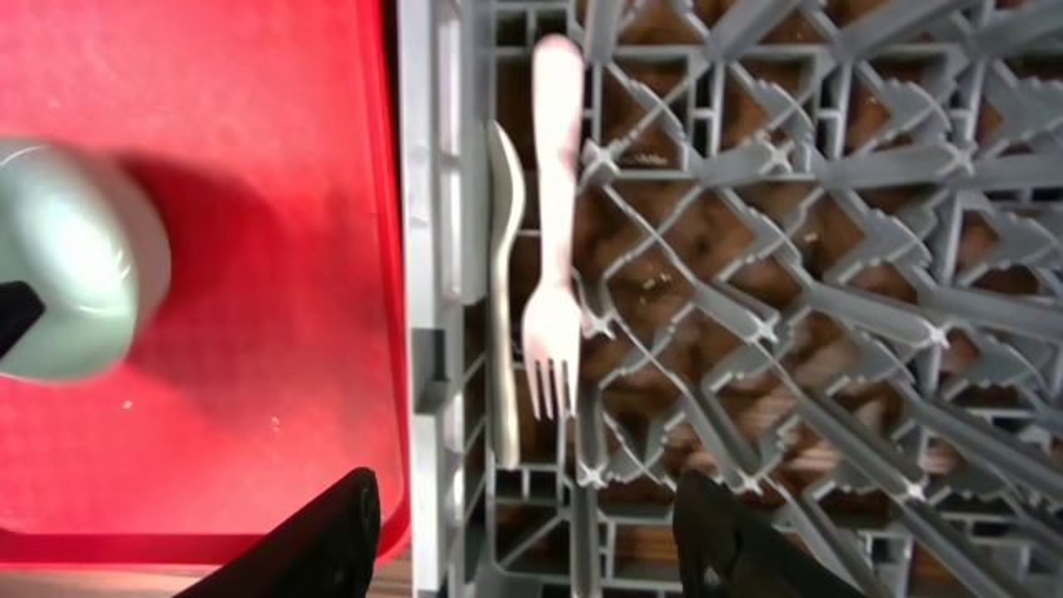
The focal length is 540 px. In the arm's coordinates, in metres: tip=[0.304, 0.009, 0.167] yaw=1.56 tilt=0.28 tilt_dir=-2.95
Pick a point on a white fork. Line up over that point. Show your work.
White fork: at (552, 313)
Going straight down, the gripper lands at: (545, 332)
Error right in the picture ≈ 0.003 m
Error up in the picture ≈ 0.008 m
Picture right, in the arm's axes = (cos(yaw), sin(yaw)) = (cos(1.56), sin(1.56)) = (0.011, 1.000)
Picture up, in the arm's axes = (-sin(yaw), cos(yaw)) = (-1.000, 0.011)
Move = error right × picture right + error up × picture up = 0.003 × (0.011, 1.000) + 0.008 × (-1.000, 0.011) = (-0.008, 0.003) m
Goal = tip + move = (0.304, 0.009) + (-0.008, 0.003) = (0.296, 0.012) m
Length of the move = √((-0.008)² + 0.003²) = 0.009 m
Lined up to begin with (within 0.02 m)? 0.009 < 0.02, so yes
